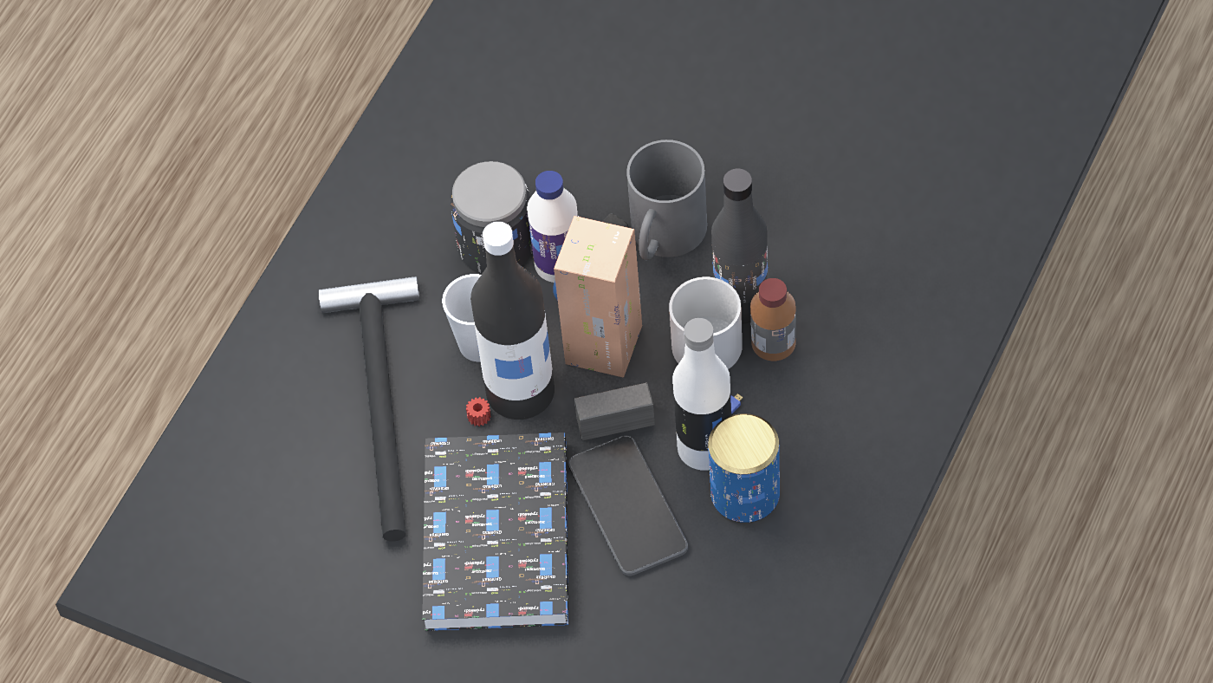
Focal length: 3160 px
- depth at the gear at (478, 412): 3.45 metres
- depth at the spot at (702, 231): 3.56 metres
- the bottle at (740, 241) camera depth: 3.39 metres
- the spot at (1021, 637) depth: 3.95 metres
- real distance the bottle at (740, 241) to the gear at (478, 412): 0.34 metres
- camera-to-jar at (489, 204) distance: 3.49 metres
